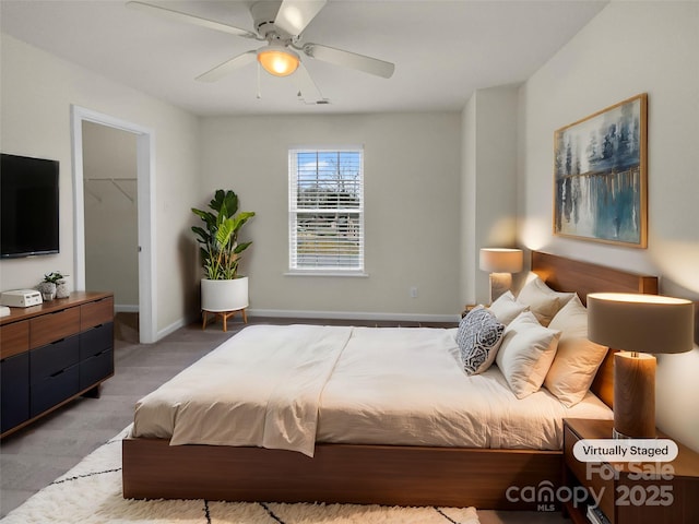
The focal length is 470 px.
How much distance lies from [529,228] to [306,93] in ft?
8.37

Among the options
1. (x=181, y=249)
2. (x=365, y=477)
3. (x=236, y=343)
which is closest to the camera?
(x=365, y=477)

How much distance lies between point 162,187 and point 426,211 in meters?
3.09

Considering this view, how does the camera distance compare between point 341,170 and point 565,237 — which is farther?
point 341,170

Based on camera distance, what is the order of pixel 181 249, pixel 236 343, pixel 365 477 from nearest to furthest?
1. pixel 365 477
2. pixel 236 343
3. pixel 181 249

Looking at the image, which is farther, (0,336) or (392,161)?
(392,161)

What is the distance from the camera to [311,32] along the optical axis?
320 cm

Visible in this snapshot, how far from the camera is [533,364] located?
229cm

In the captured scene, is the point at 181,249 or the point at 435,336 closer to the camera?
the point at 435,336

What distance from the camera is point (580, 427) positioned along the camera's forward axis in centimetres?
202

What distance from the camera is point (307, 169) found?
19.9ft

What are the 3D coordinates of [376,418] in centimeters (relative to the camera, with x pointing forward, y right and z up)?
(216, 12, -72)

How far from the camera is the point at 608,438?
6.30 feet

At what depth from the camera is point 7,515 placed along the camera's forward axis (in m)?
2.12

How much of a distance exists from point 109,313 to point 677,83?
3.85 meters

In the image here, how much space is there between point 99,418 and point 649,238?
11.3 feet

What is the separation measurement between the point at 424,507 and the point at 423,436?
13.4 inches

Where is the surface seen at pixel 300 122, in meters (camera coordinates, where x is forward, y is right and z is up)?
(5.93, -0.61, 1.76)

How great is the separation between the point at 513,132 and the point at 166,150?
12.1 ft

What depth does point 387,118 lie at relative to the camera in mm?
5801

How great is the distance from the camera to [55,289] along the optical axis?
3352mm

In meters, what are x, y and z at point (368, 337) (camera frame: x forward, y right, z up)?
(3.33, 0.14, -0.54)

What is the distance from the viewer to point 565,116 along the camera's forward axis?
3.36 metres
